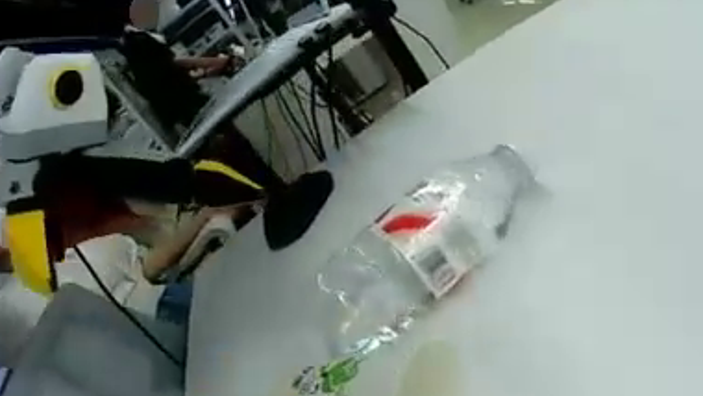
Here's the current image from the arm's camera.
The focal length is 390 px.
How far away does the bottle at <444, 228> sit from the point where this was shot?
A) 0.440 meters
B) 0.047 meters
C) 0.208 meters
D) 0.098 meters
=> C
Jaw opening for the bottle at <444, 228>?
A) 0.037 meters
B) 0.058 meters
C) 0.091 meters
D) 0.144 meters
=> B
